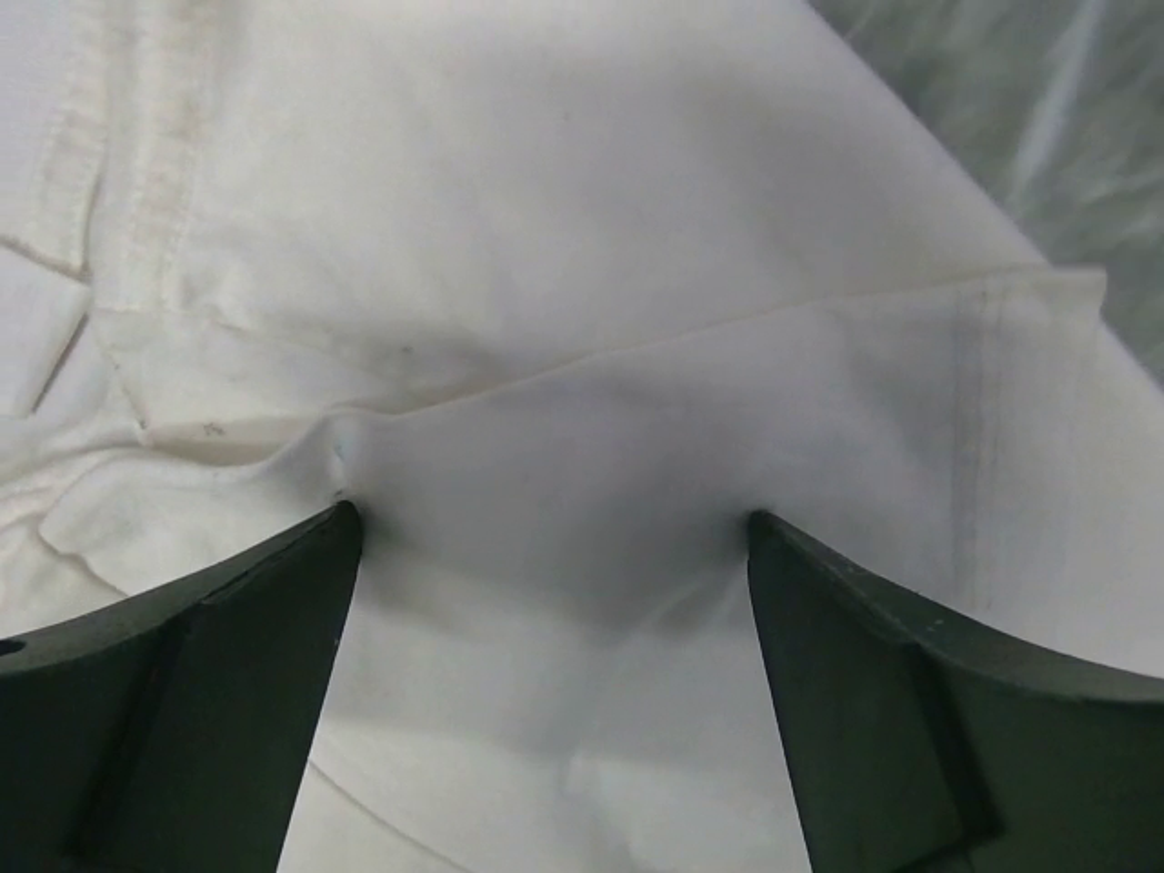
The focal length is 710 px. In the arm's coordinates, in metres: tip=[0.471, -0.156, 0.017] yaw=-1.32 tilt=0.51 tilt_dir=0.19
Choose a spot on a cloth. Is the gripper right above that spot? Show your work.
Cloth: at (568, 286)
Where the gripper would land: (551, 525)
Gap right in the image ≈ 0.003 m
Gap up in the image ≈ 0.050 m
Image right, in the arm's axes = (cos(yaw), sin(yaw)) = (cos(-1.32), sin(-1.32)) = (0.248, -0.969)
Image up, in the arm's axes = (-sin(yaw), cos(yaw)) = (0.969, 0.248)
Move = gap right × image right + gap up × image up = 0.003 × (0.248, -0.969) + 0.050 × (0.969, 0.248) = (0.049, 0.009) m
Target = tip + move = (0.471, -0.156) + (0.049, 0.009) = (0.520, -0.147) m
Length of the move = √(0.049² + 0.009²) = 0.050 m
Lined up (within 0.02 m)? 0.050 ≥ 0.02, so no
